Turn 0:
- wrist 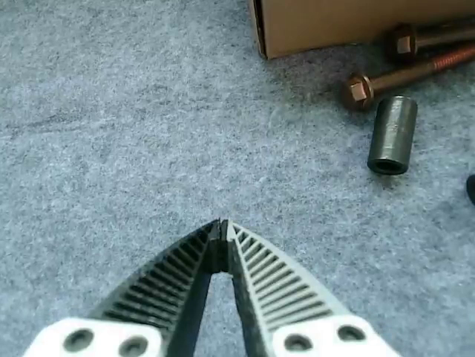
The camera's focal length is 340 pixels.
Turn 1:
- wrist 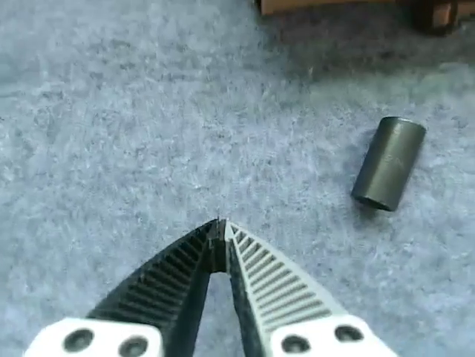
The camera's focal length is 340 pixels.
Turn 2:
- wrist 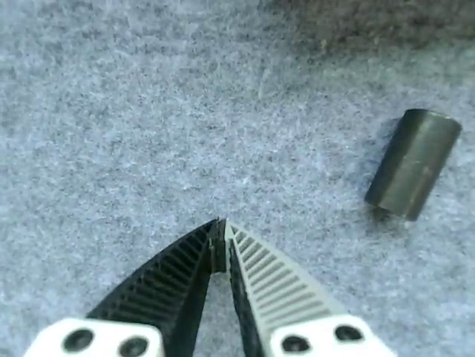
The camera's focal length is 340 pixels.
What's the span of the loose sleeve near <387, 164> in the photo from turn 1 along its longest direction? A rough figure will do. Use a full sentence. From one end to the other, the loose sleeve near <387, 164> in the photo from turn 1 is roughly 3cm.
